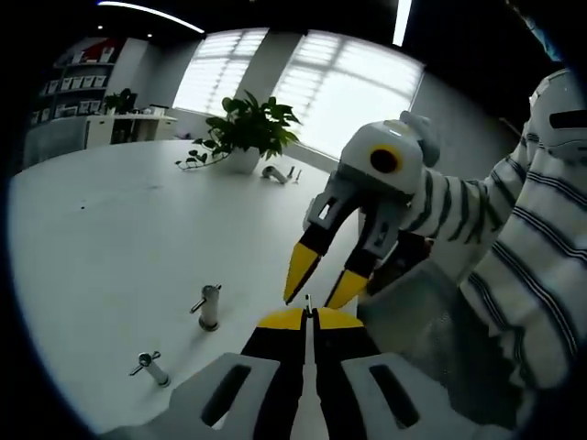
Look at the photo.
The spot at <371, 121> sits 209.2cm from the camera.
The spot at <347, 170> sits 17.5cm from the camera.
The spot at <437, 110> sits 167.2cm from the camera.
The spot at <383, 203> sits 17.4cm from the camera.
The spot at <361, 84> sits 194.4cm from the camera.
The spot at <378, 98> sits 195.8cm from the camera.
